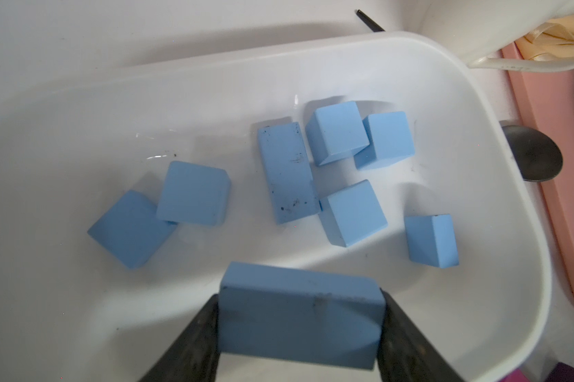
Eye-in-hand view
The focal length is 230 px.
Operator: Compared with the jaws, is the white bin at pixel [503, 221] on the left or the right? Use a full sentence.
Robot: From the hand's current position, the white bin at pixel [503, 221] is to the right.
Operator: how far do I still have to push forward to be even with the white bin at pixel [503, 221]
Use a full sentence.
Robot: For the fingertips to be even with the white bin at pixel [503, 221], the arm must advance 4.3 cm.
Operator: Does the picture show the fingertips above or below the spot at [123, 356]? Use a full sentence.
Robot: In the picture, the fingertips are above the spot at [123, 356].
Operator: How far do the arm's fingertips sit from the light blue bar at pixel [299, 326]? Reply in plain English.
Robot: Straight-line range from the fingertips to the light blue bar at pixel [299, 326]: 1.1 cm.
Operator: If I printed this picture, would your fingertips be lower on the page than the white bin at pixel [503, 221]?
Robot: Yes.
